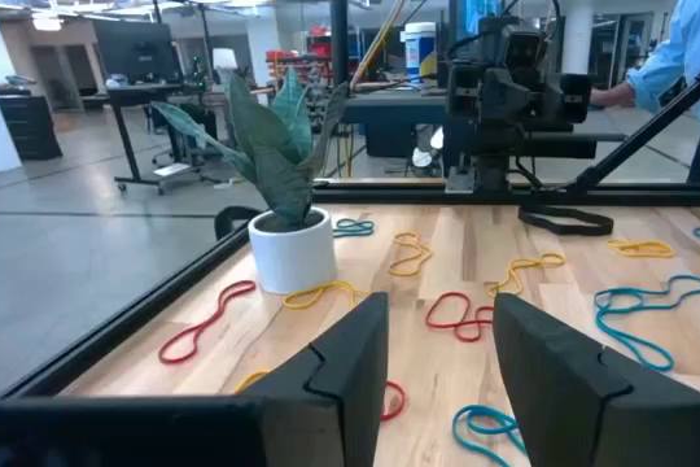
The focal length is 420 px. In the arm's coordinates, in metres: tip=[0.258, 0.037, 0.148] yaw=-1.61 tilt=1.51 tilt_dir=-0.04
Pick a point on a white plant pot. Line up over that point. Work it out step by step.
White plant pot: pixel (292, 253)
Spot straight below the gripper: below the image
Gap right in the image ≈ -0.140 m
Gap up in the image ≈ 0.328 m
Image right, in the arm's axes = (cos(yaw), sin(yaw)) = (cos(-1.61), sin(-1.61)) = (-0.039, -0.999)
Image up, in the arm's axes = (-sin(yaw), cos(yaw)) = (0.999, -0.039)
Move = gap right · image right + gap up · image up = -0.140 · (-0.039, -0.999) + 0.328 · (0.999, -0.039) = (0.333, 0.127) m
Target = tip + move = (0.258, 0.037) + (0.333, 0.127) = (0.591, 0.164) m
Distance to move = √(0.333² + 0.127²) = 0.356 m
Lined up before the move (within 0.02 m)? 0.356 ≥ 0.02, so no
